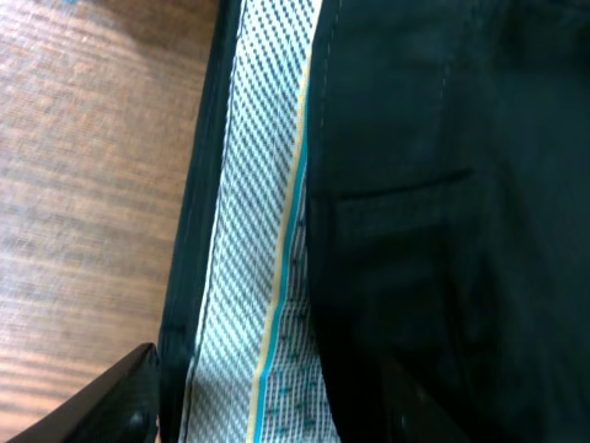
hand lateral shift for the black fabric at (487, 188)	right: 7.1 centimeters
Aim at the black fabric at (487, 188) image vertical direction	up
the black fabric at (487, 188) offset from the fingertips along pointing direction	5.2 centimeters
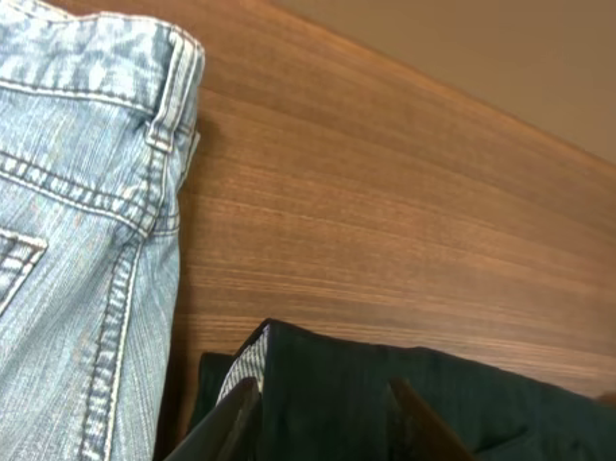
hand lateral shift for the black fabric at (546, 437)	right: 13.8 centimeters
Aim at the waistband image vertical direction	up
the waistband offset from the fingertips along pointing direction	11.5 centimeters
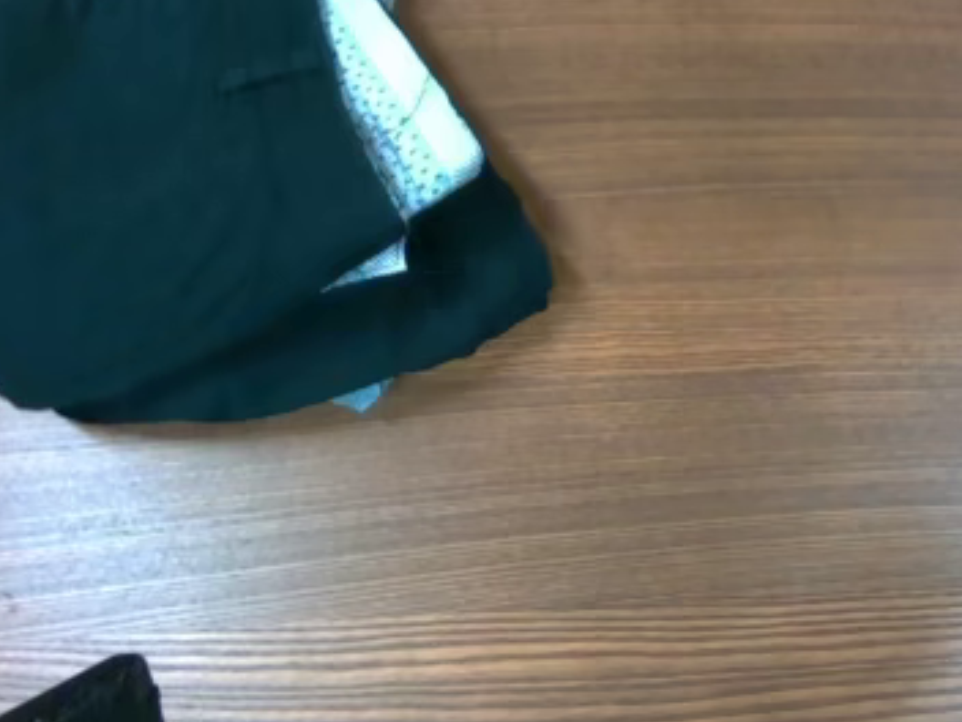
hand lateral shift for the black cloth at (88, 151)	left: 20.9 centimeters
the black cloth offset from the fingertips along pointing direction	29.5 centimeters
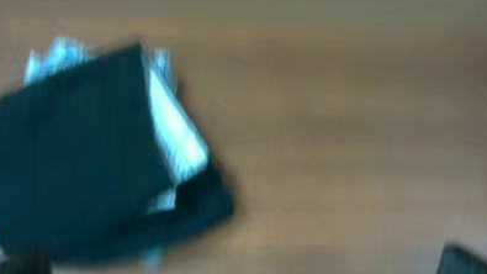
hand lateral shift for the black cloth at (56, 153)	left: 19.8 centimeters
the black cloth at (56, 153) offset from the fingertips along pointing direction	28.5 centimeters
